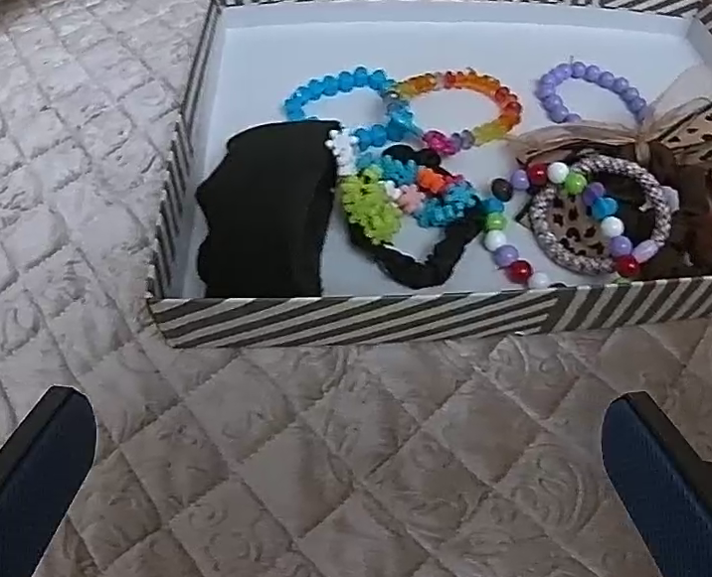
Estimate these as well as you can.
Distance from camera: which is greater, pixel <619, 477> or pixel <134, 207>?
Pixel <134, 207>.
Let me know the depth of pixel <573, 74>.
Roughly 32.8 centimetres.
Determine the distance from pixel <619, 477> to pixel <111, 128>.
Roughly 30.6 centimetres.
